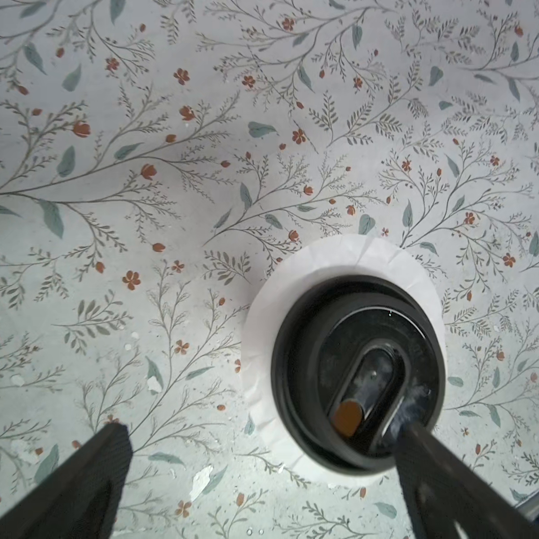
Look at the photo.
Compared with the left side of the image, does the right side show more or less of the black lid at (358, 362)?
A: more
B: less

A: more

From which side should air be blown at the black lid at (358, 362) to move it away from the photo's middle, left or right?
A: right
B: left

B: left

